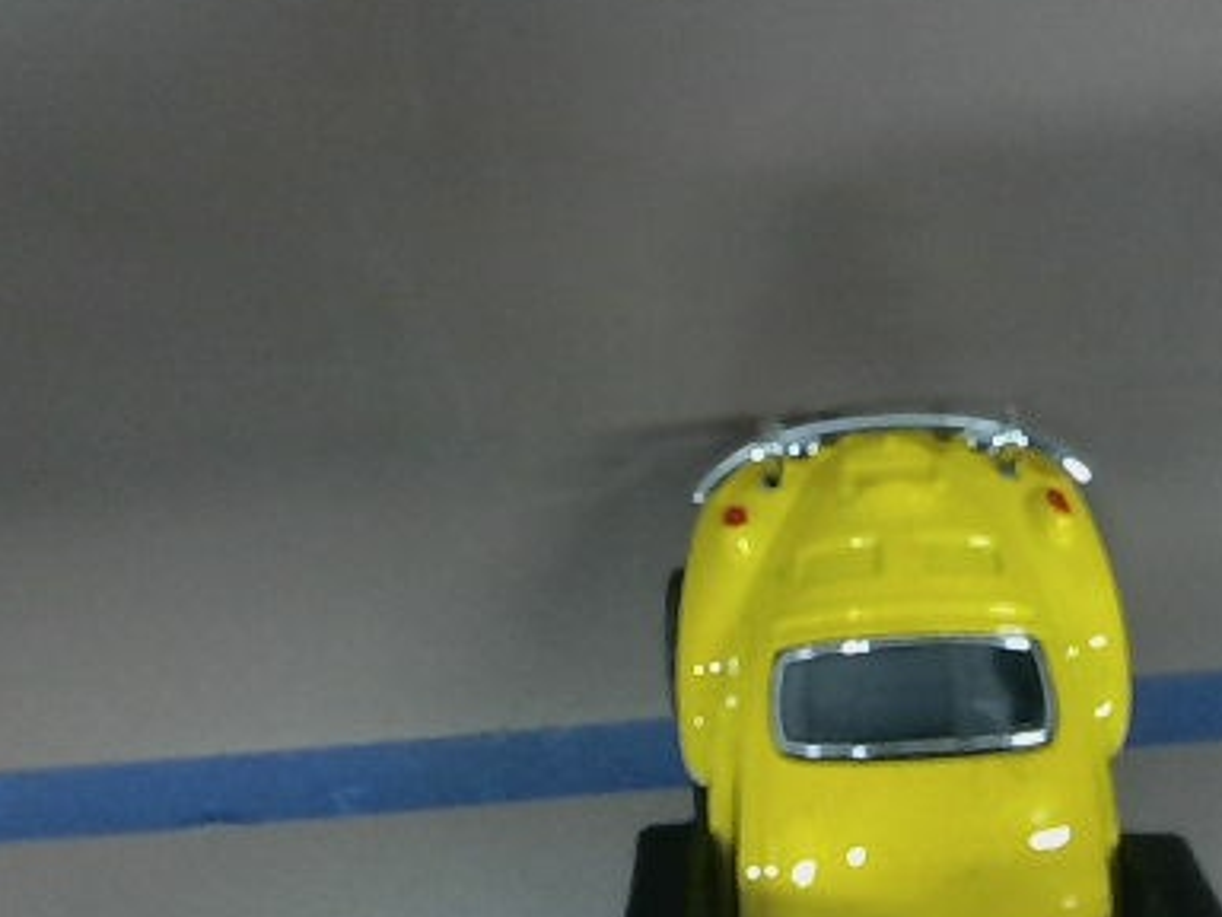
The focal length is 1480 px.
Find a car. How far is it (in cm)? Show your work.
Position in the image: (902, 654)
Opposite edges: (695, 781), (1112, 781)
Size in pixels = 1112 − 695 = 417 px
True size ≈ 4.1 cm
Depth = focal length × true size ÷ size in pixels = 1480 × 4.1 ÷ 417 = 14.6 cm
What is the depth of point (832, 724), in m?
0.140
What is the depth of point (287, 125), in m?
0.162
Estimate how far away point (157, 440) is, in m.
0.172
